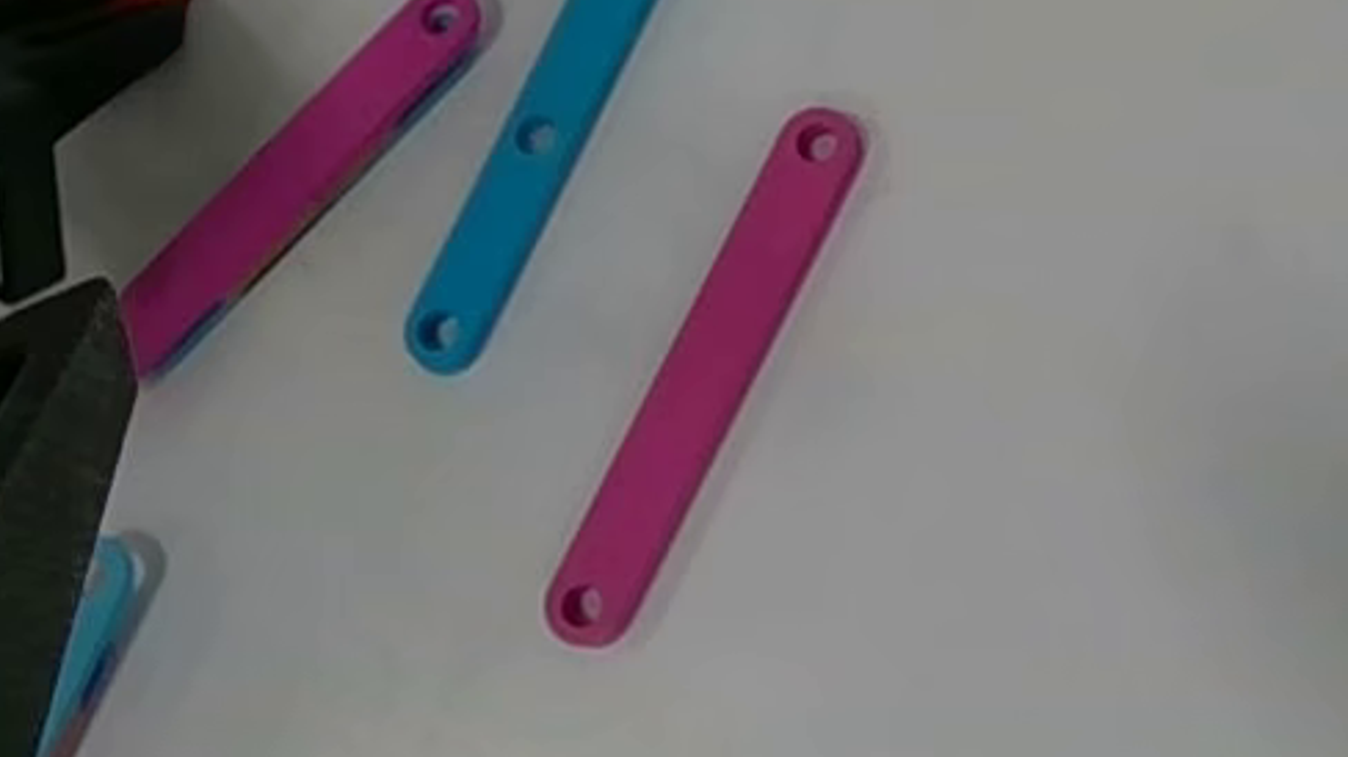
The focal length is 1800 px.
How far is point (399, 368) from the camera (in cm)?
42.3
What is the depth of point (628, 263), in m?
0.41
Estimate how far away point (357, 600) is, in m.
0.41
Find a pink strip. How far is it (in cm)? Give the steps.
Pixel: (796, 200)
Edges: (572, 643), (839, 112)
Span in the image = sqrt((839 - 572)**2 + (643 - 112)**2) = 594 px
Physical span ~ 13.1 cm
Depth = focal length * physical span / span in the image = 1800 * 13.1 / 594 = 39.7 cm
